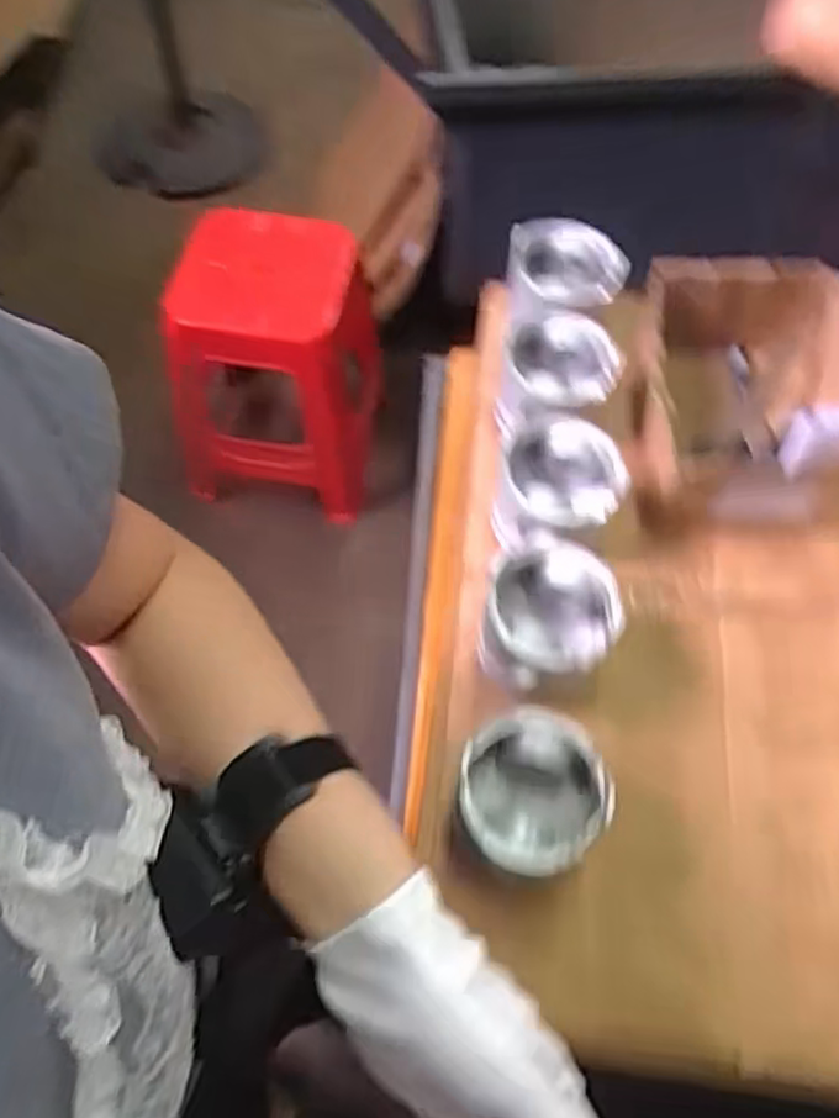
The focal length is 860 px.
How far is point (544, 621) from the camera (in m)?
0.59
